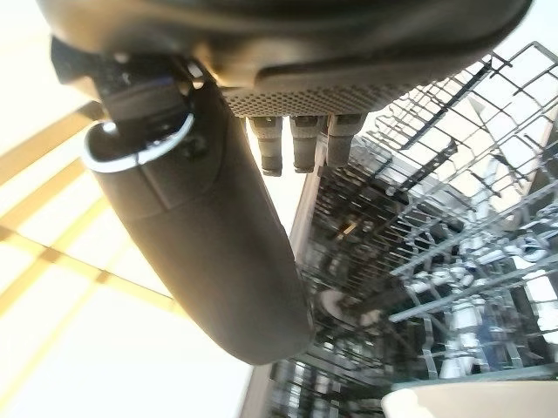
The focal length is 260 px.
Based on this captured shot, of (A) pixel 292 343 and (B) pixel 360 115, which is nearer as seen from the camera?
(A) pixel 292 343

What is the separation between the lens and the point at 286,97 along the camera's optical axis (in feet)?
0.232

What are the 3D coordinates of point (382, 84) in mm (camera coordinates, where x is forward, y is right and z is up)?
(55, 22, 28)

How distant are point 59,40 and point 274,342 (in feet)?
0.260

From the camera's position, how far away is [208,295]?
0.062 m

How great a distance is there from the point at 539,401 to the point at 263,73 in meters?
0.213

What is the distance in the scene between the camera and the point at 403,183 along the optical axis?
57.6 cm

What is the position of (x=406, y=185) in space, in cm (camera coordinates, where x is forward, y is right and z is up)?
(57.4, 27.9, 6.9)

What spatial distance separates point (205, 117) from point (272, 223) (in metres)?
0.026

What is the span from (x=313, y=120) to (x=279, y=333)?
9.5 cm

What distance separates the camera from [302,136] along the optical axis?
14.2 centimetres

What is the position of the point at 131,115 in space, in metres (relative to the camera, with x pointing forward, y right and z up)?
(0.047, -0.026, 0.018)

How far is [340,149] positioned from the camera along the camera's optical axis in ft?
0.495

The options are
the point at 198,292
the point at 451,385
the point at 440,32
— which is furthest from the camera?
the point at 451,385

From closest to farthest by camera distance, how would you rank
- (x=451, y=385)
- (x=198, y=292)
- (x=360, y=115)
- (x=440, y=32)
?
1. (x=440, y=32)
2. (x=198, y=292)
3. (x=360, y=115)
4. (x=451, y=385)

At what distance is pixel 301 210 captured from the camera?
18.33 inches

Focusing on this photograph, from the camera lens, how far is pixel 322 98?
0.232 ft

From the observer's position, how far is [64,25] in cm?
4.0

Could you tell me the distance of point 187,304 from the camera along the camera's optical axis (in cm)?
6.4

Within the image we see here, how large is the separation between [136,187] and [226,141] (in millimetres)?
19

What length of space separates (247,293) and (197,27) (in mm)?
53

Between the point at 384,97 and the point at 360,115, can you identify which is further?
the point at 360,115

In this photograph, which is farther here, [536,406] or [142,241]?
[536,406]
